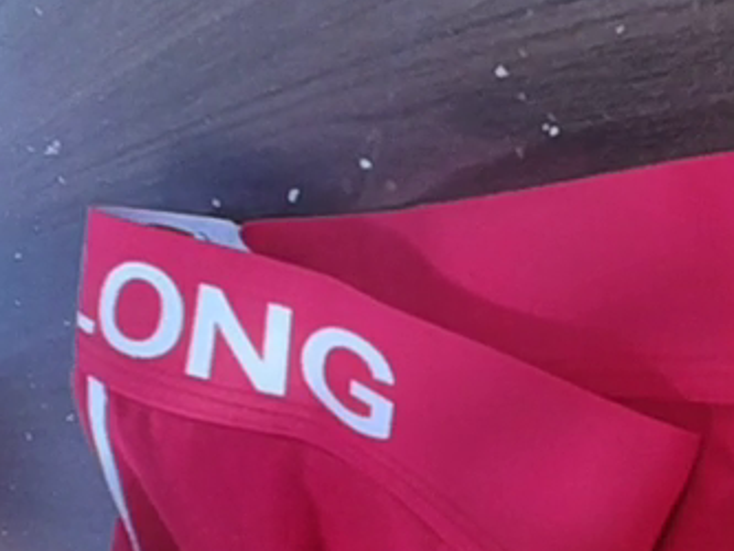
Question: I wonder if the point at [413, 27] is further away from the camera than the point at [516, 325].
[1] No
[2] Yes
Answer: 2

Question: If I'm looking through this camera, how far away is the point at [14, 109]?
[1] 43.6 inches
[2] 10.7 inches
[3] 5.3 inches
[4] 21.6 inches
Answer: 2

Question: Okay, how far behind the point at [607, 527] does the point at [65, 292] sit?
[1] 5.5 inches
[2] 3.5 inches
[3] 8.6 inches
[4] 13.4 inches
Answer: 1

Question: Compute the depth of the point at [530, 309] in camera coordinates.
[1] 9.4 inches
[2] 4.6 inches
Answer: 2

Question: How far does the point at [578, 325] lie from the point of view of this shot?
[1] 4.4 inches
[2] 2.3 inches
[3] 1.2 inches
[4] 8.6 inches
Answer: 1

Question: Give an estimate of the distance between the point at [578, 325] and the point at [607, 527].
[1] 1.2 inches
[2] 0.8 inches
Answer: 1

Question: Estimate how far the point at [530, 309] lies from the point at [14, 109] in the physical scene.
[1] 9.3 inches
[2] 4.3 inches
[3] 0.9 inches
[4] 2.0 inches
Answer: 1

